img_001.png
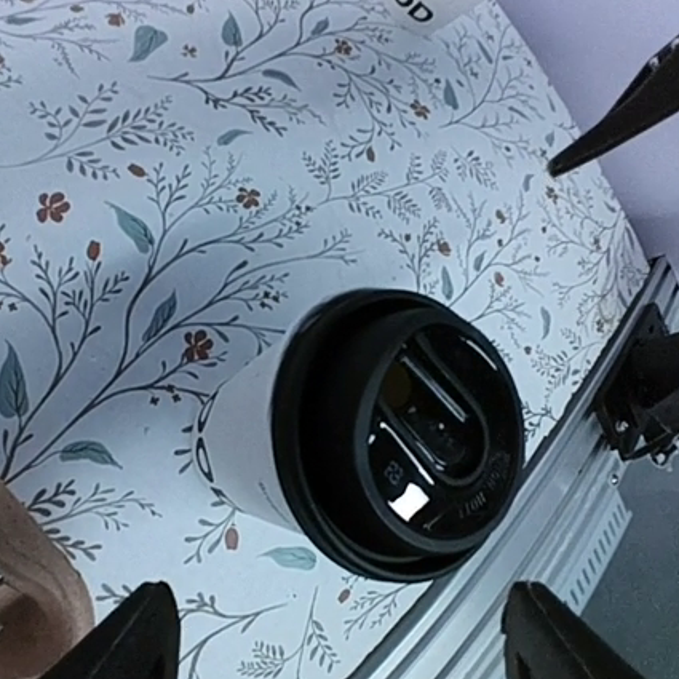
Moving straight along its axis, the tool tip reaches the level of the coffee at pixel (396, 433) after 0.054 m.
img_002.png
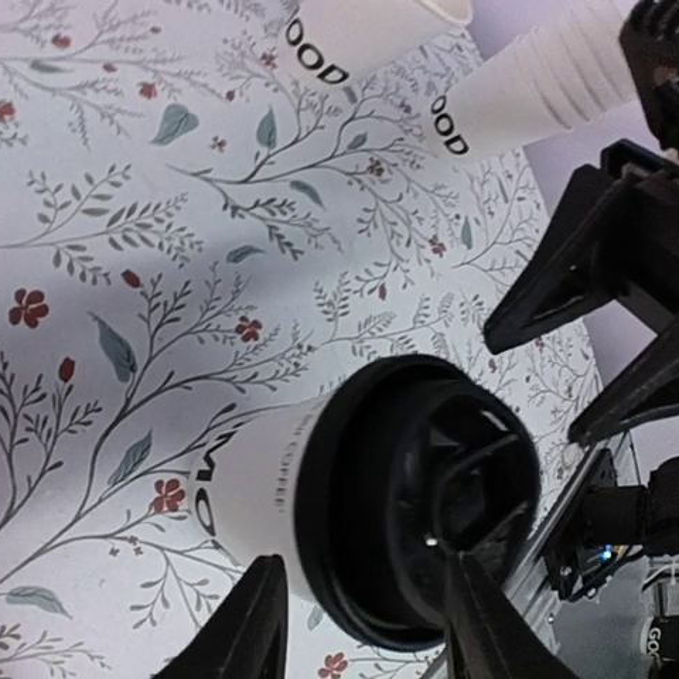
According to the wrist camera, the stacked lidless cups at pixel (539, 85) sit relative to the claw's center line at 0.118 m up.
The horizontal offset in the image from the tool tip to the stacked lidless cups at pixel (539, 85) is 0.122 m to the right.
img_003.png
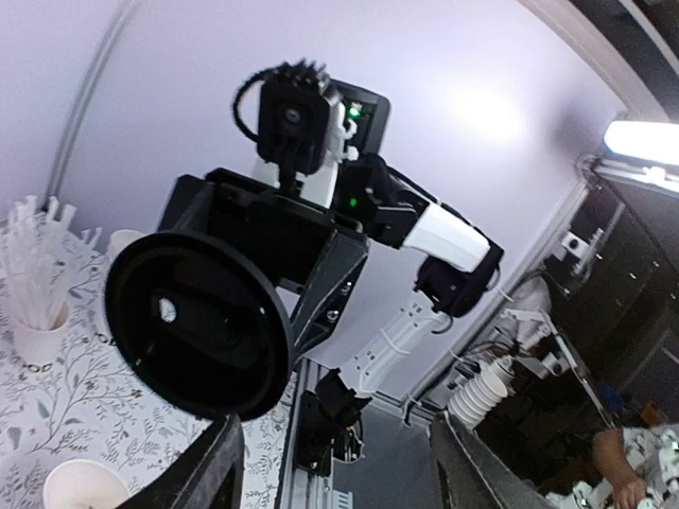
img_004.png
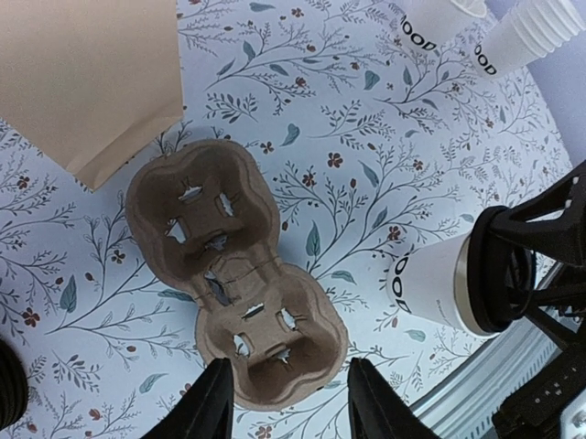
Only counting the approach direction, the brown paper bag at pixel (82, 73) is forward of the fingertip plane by 0.084 m.
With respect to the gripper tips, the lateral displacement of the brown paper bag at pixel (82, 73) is 0.109 m to the left.
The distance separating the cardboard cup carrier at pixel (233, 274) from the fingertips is 0.131 m.
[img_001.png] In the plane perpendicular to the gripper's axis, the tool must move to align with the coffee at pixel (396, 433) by 0.014 m to the right and 0.004 m up.
